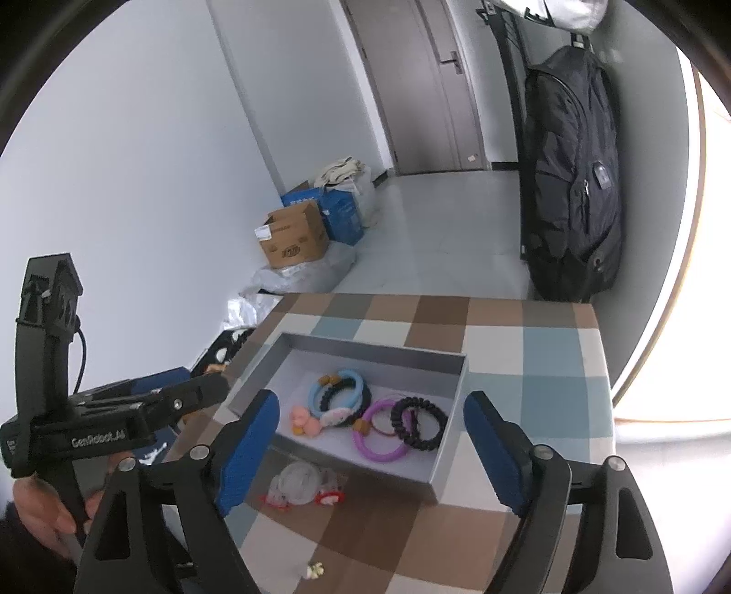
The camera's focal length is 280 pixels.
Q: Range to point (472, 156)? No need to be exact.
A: 7ft.
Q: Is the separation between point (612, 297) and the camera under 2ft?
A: Yes.
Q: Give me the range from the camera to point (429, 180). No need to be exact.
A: 7ft.
